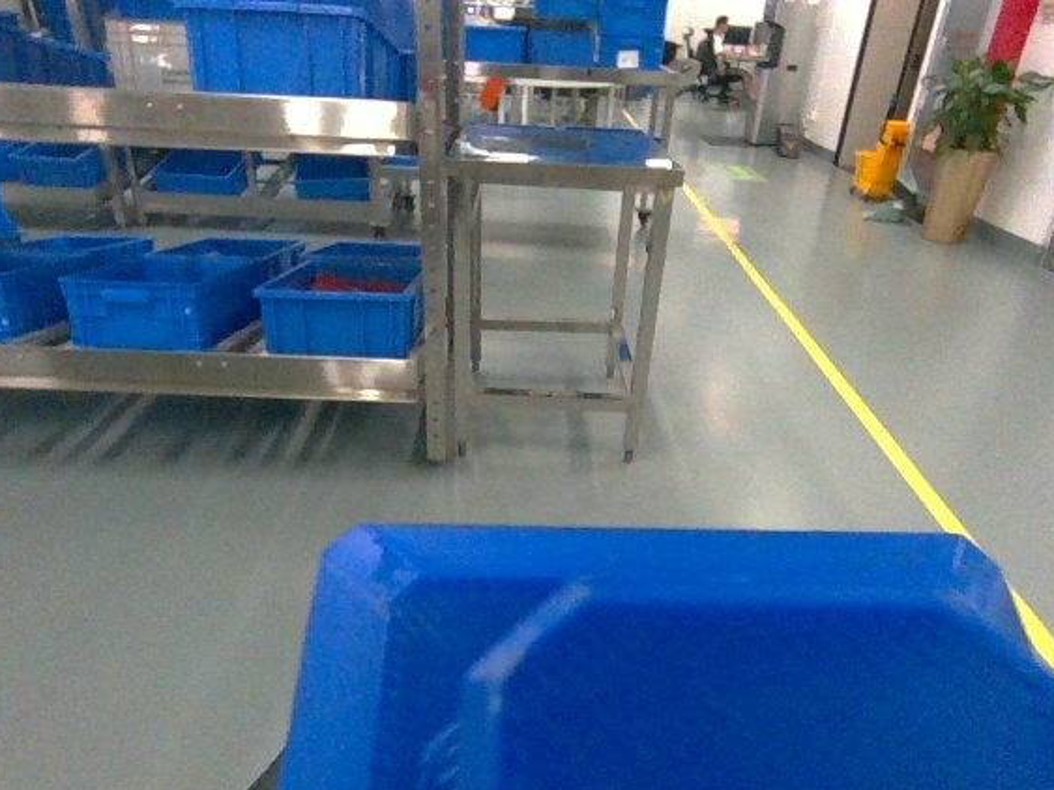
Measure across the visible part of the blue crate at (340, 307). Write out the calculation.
Actual size ~ 35.0 cm
Edge pixels: (263, 307), (418, 307)
Size in the image = 418 - 263 = 155 px
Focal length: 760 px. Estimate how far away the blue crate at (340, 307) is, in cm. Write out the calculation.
Depth = focal length * actual size / size in the image = 760 * 35.0 / 155 = 171.6 cm
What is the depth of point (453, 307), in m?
1.91
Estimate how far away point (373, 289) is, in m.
2.08
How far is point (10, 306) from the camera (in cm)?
180.1
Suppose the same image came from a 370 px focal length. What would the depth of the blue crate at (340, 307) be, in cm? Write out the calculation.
Depth = focal length * actual size / size in the image = 370 * 35.0 / 155 = 83.5 cm
